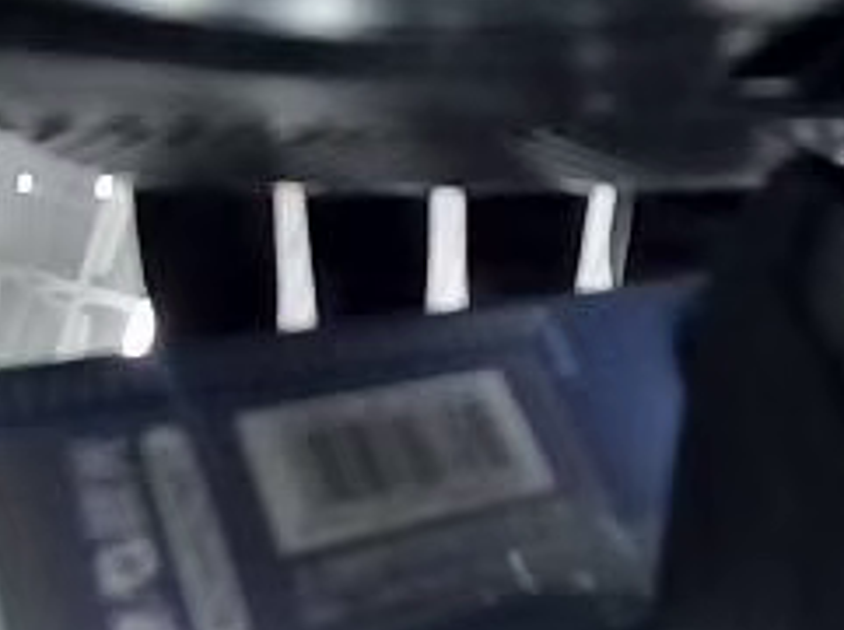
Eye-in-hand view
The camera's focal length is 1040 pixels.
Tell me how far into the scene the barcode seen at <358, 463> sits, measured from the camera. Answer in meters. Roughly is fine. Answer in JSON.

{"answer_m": 0.08}

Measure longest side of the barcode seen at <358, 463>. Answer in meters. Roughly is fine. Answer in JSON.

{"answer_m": 0.02}

